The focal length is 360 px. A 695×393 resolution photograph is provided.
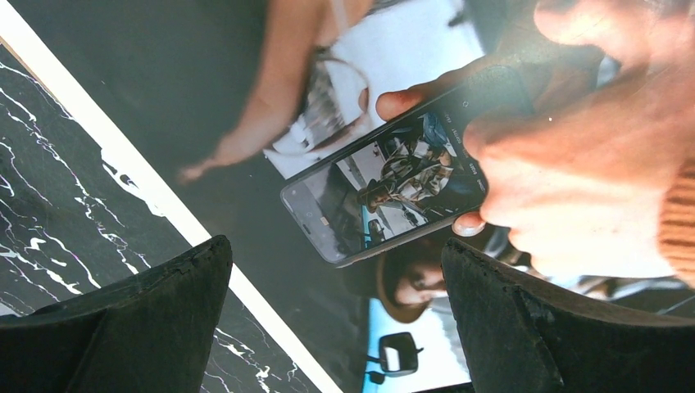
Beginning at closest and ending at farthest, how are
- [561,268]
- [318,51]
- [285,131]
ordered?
1. [318,51]
2. [285,131]
3. [561,268]

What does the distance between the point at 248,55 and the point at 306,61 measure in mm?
27

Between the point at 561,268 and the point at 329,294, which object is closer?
the point at 561,268

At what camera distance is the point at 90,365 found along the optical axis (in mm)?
66

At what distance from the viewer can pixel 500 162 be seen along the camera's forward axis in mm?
178

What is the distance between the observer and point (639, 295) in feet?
0.71

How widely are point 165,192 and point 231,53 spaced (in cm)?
9.8

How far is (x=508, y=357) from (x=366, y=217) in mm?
122

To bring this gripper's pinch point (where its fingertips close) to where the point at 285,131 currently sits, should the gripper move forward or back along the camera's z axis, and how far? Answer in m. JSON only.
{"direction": "forward", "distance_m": 0.031}

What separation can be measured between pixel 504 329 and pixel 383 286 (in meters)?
0.14

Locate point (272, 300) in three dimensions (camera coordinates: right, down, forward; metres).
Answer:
(-0.049, 0.072, 0.254)

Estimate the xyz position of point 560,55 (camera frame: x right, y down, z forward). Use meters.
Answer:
(0.093, -0.061, 0.148)

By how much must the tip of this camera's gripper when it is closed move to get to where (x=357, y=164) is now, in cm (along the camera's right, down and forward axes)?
(1.1, -3.6, 3.7)

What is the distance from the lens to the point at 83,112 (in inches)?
7.40

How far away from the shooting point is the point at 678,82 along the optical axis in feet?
0.49

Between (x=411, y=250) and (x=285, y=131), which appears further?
(x=411, y=250)

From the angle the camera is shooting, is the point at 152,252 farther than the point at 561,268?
Yes

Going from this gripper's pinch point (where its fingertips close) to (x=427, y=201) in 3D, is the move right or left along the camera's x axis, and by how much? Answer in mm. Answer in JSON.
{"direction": "right", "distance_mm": 50}

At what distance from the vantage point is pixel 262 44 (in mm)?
158

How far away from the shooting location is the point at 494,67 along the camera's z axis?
154 millimetres

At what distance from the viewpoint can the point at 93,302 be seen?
7.8cm

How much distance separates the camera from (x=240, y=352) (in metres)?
0.30

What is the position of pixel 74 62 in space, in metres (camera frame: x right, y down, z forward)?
(-0.132, -0.068, 0.173)

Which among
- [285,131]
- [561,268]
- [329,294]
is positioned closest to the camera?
[285,131]

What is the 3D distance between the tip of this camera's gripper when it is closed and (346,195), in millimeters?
53

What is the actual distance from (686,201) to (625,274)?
54 millimetres

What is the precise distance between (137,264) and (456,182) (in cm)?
22.6
